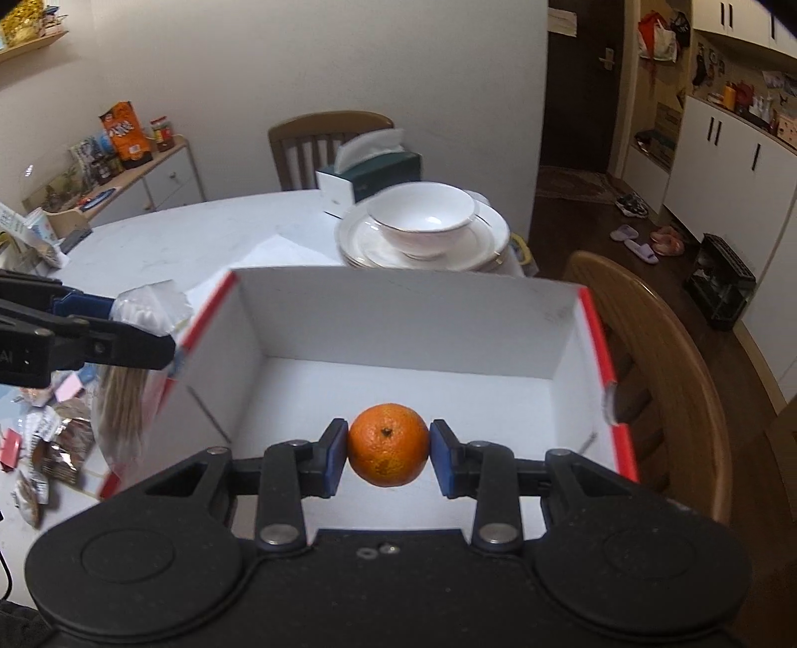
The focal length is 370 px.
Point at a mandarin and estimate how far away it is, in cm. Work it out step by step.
Location: (387, 445)
Opposite edges: (388, 403), (388, 487)
Size in the image = 487 − 403 = 84 px
True size ≈ 3.2 cm
Depth = focal length × true size ÷ size in the image = 370 × 3.2 ÷ 84 = 14.1 cm
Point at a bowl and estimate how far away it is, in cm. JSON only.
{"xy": [422, 217], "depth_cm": 40.6}
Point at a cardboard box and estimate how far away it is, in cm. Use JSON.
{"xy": [399, 319], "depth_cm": 29.5}
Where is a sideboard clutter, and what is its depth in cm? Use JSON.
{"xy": [107, 155], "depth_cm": 93.0}
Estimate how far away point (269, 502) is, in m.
0.066
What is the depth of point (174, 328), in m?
0.135
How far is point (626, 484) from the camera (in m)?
0.068
